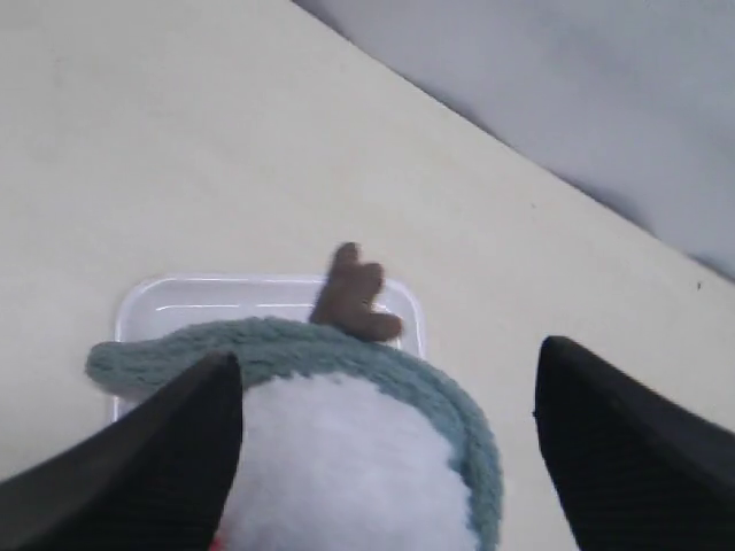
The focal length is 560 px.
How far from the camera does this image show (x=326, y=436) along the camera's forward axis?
17.6cm

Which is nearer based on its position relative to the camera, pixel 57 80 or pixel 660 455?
pixel 660 455

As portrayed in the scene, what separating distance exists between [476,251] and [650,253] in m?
0.188

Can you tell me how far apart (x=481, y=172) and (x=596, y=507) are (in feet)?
1.310

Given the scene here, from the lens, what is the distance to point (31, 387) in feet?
1.003

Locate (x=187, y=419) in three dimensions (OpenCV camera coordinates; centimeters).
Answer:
(-2.9, 2.7, 9.1)

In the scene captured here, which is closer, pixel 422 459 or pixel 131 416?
pixel 131 416

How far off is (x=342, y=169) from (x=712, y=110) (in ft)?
0.858

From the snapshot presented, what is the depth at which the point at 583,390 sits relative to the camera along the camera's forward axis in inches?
3.79

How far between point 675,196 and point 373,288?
1.178ft

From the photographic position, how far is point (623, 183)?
1.604 feet

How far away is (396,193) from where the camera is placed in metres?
0.434

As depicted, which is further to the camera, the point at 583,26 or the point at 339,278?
the point at 583,26

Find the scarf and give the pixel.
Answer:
(333, 350)

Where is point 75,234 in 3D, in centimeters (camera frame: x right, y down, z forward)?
(-17.1, -1.1, 33.6)

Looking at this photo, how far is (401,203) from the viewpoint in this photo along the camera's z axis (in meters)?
0.433

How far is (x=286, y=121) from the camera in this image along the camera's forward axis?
0.415 m

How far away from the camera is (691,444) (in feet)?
0.241
